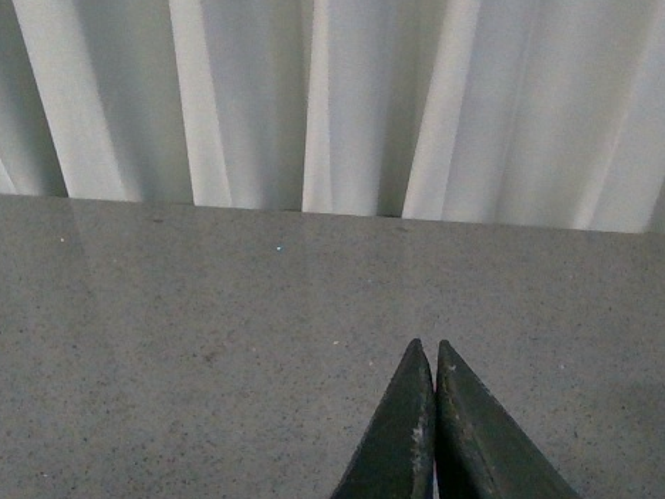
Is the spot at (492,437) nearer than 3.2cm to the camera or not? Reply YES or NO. NO
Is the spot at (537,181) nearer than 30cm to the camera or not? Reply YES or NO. NO
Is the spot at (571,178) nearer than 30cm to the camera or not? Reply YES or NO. NO
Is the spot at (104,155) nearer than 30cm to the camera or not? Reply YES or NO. NO
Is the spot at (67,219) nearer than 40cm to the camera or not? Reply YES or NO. NO
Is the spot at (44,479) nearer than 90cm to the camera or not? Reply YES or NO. YES
